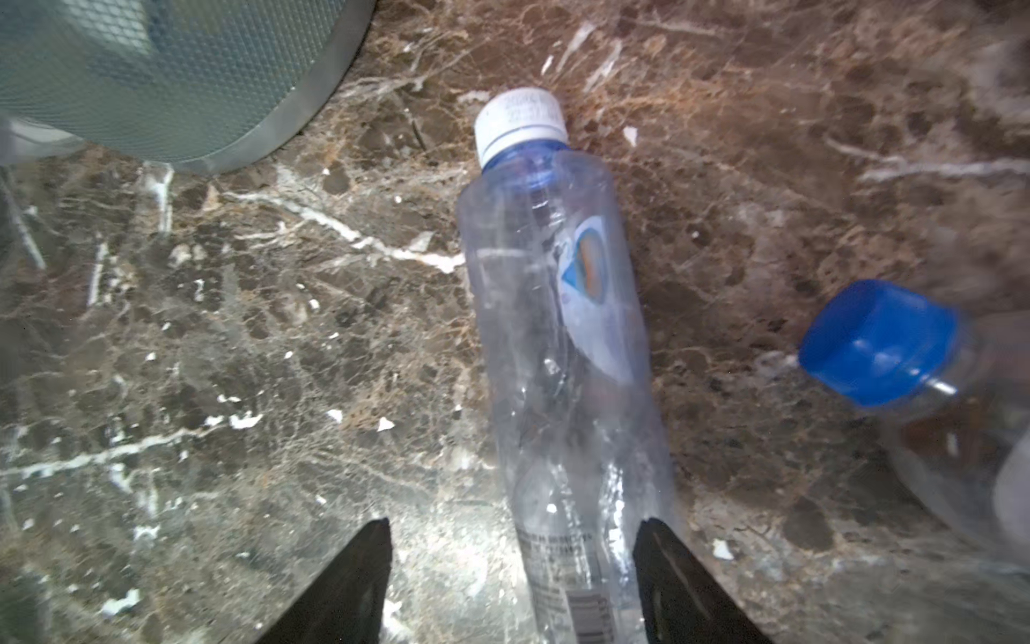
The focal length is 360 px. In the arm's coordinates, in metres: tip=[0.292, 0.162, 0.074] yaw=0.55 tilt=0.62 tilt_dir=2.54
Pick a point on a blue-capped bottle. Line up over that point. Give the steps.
Blue-capped bottle: pixel (935, 370)
Going straight down, the gripper lands at: (525, 509)
Offset right in the picture ≈ 0.101 m
Offset up in the picture ≈ 0.041 m
Picture right, in the arm's axes = (cos(yaw), sin(yaw)) = (cos(0.55), sin(0.55)) = (0.853, 0.523)
Picture up, in the arm's axes = (-sin(yaw), cos(yaw)) = (-0.523, 0.853)
Move = offset right × picture right + offset up × picture up = 0.101 × (0.853, 0.523) + 0.041 × (-0.523, 0.853) = (0.065, 0.088) m
Goal = tip + move = (0.292, 0.162) + (0.065, 0.088) = (0.357, 0.250) m
Distance to move = √(0.065² + 0.088²) = 0.109 m
Lined up before the move (within 0.02 m)? 0.109 ≥ 0.02, so no
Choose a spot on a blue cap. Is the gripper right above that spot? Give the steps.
Blue cap: pixel (877, 341)
Going straight down, the gripper lands at: (525, 509)
Offset right in the picture ≈ 0.092 m
Offset up in the picture ≈ 0.048 m
Picture right, in the arm's axes = (cos(yaw), sin(yaw)) = (cos(0.55), sin(0.55)) = (0.853, 0.523)
Picture up, in the arm's axes = (-sin(yaw), cos(yaw)) = (-0.523, 0.853)
Move = offset right × picture right + offset up × picture up = 0.092 × (0.853, 0.523) + 0.048 × (-0.523, 0.853) = (0.053, 0.089) m
Goal = tip + move = (0.292, 0.162) + (0.053, 0.089) = (0.345, 0.251) m
Distance to move = √(0.053² + 0.089²) = 0.104 m
Lined up (within 0.02 m)? 0.104 ≥ 0.02, so no
